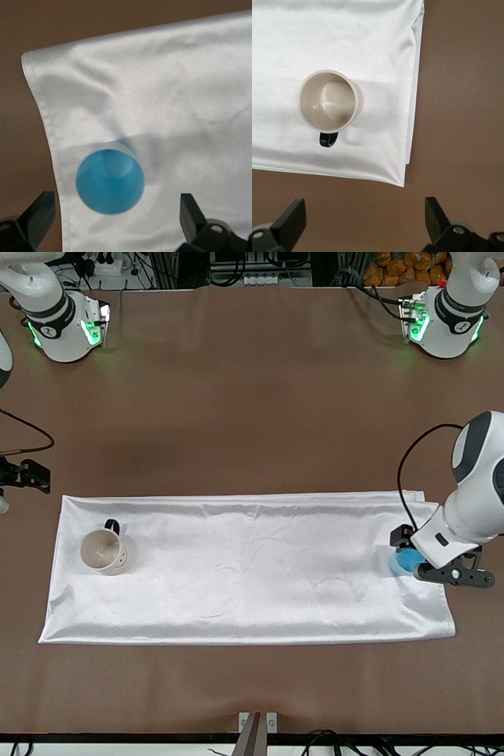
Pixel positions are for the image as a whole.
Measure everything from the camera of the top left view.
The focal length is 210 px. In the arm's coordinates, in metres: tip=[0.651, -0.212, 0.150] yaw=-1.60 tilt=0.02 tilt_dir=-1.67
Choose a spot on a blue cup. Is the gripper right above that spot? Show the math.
Blue cup: pixel (110, 179)
Going straight down, the gripper lands at: (122, 156)
Gap right in the image ≈ -0.018 m
Gap up in the image ≈ -0.034 m
Image right, in the arm's axes = (cos(yaw), sin(yaw)) = (cos(-1.60), sin(-1.60)) = (-0.029, -1.000)
Image up, in the arm's axes = (-sin(yaw), cos(yaw)) = (1.000, -0.029)
Move = gap right × image right + gap up × image up = -0.018 × (-0.029, -1.000) + (-0.034) × (1.000, -0.029) = (-0.033, 0.019) m
Target = tip + move = (0.651, -0.212) + (-0.033, 0.019) = (0.618, -0.193) m
Length of the move = √((-0.033)² + 0.019²) = 0.038 m
Lined up (within 0.02 m)? 0.038 ≥ 0.02, so no
